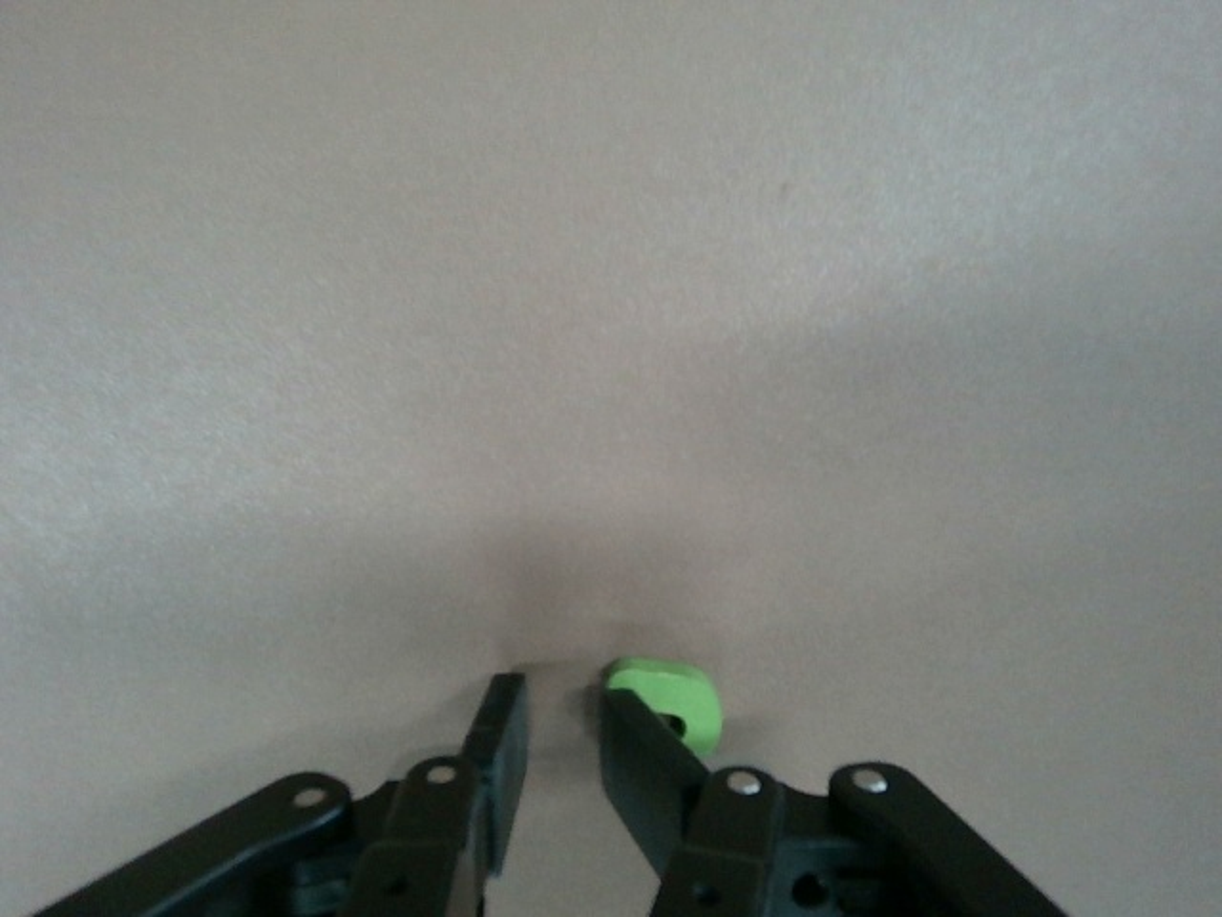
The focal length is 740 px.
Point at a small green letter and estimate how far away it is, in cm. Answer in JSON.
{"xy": [671, 700], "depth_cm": 15.4}
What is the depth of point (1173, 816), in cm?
16.1
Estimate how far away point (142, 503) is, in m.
0.156
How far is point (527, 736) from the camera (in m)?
0.162
